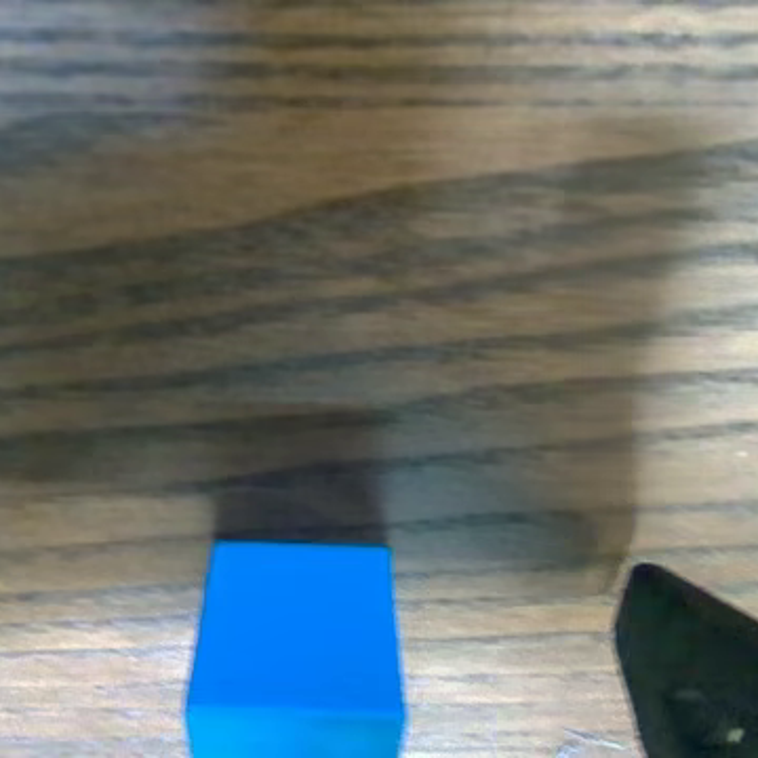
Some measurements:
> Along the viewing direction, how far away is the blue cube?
approx. 3.3 inches
